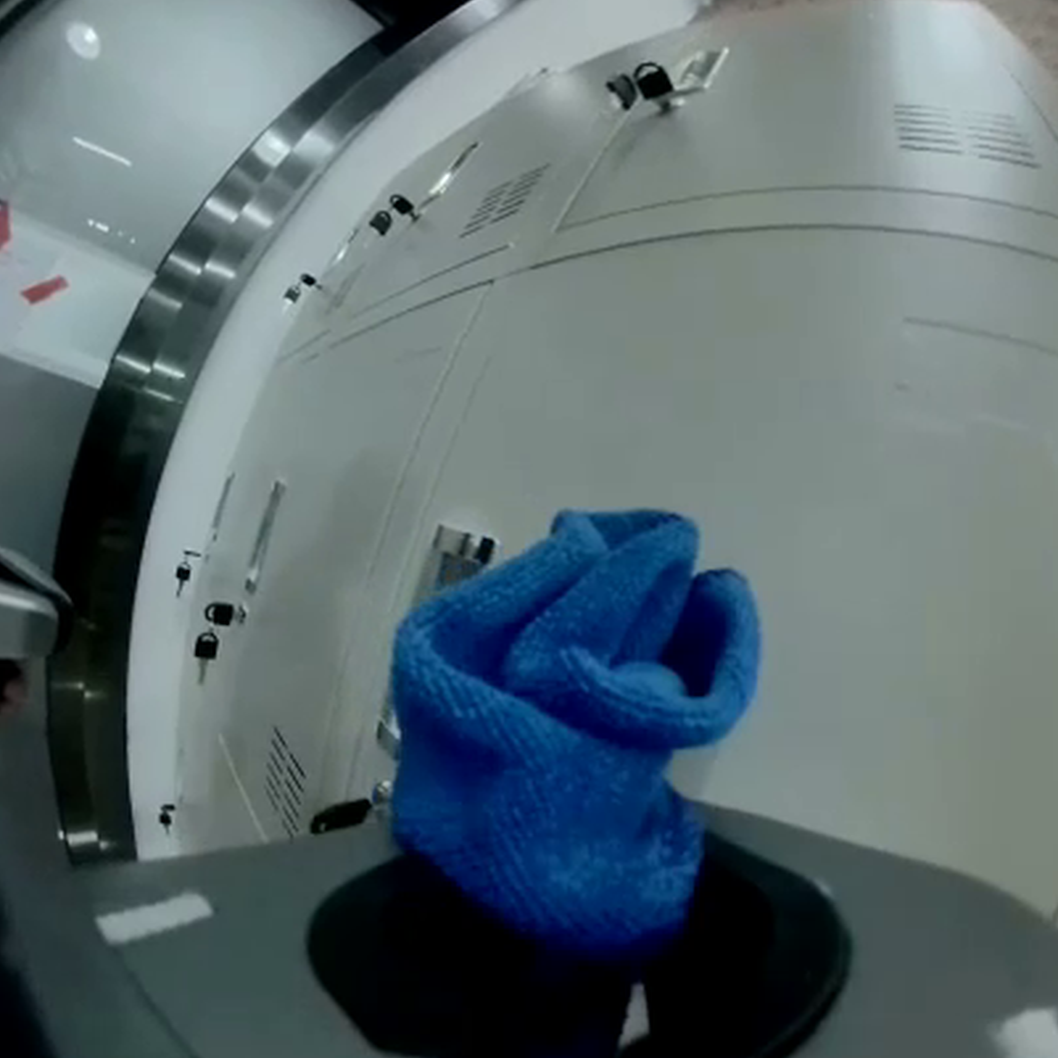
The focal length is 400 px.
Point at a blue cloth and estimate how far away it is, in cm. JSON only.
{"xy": [550, 682], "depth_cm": 6.9}
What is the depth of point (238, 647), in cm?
30.9
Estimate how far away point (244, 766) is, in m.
0.270
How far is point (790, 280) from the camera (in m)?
0.108
